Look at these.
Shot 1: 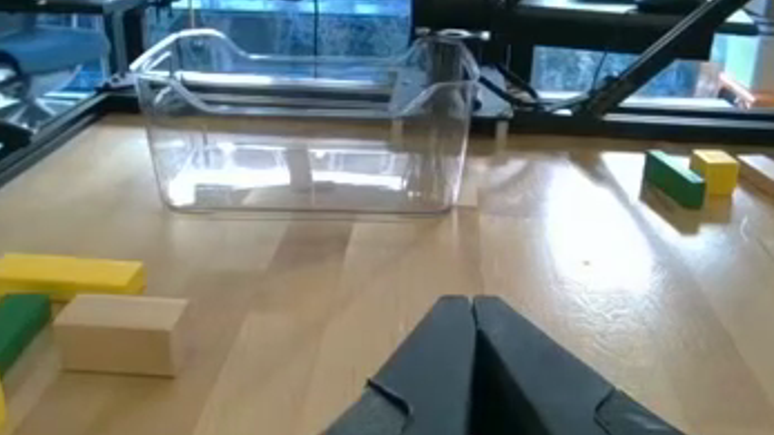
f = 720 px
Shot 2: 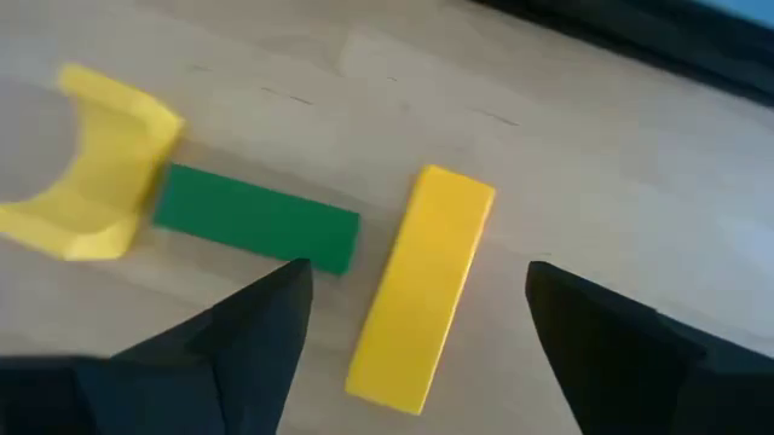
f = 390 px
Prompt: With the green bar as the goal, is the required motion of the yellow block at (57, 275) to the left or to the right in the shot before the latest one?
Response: Right.

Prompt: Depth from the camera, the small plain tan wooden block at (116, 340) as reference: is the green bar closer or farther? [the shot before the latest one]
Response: Farther.

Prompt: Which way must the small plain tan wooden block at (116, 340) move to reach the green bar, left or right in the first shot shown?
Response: Right.

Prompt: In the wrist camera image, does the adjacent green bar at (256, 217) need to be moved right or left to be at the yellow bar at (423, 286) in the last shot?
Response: Right.

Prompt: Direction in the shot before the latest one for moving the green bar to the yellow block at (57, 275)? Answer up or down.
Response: Down.

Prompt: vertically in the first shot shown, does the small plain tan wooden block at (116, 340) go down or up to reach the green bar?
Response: Up.

